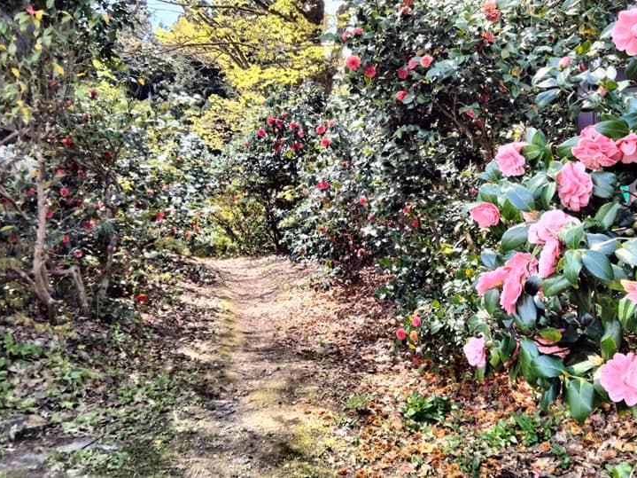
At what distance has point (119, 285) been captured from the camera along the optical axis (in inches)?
192

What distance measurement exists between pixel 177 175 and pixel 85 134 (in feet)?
5.13

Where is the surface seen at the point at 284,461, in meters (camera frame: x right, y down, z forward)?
(-0.19, 1.28, 2.69)

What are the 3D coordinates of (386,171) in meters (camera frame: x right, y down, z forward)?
(0.58, -0.57, 3.90)

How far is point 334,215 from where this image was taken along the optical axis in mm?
6361

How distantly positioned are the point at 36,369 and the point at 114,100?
238 centimetres

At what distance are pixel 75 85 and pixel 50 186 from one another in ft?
3.09

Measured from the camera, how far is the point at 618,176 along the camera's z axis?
124 cm

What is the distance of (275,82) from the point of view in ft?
27.7

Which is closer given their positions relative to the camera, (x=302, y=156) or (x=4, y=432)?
(x=4, y=432)

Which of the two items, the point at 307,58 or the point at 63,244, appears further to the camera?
the point at 307,58

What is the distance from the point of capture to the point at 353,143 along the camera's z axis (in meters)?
5.27

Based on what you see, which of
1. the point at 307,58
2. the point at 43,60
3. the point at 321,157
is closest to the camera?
the point at 43,60

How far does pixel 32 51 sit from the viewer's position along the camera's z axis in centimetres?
340

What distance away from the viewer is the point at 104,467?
256cm

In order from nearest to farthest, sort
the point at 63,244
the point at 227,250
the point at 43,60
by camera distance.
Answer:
1. the point at 43,60
2. the point at 63,244
3. the point at 227,250

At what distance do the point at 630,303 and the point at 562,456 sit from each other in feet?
6.75

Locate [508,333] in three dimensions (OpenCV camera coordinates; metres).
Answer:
(0.57, 0.28, 1.34)

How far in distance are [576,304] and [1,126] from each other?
3.79m

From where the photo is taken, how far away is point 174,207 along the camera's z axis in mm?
6141

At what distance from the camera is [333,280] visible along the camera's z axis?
277 inches

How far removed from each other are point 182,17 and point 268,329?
680 centimetres

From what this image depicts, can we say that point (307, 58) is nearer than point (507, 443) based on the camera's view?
No
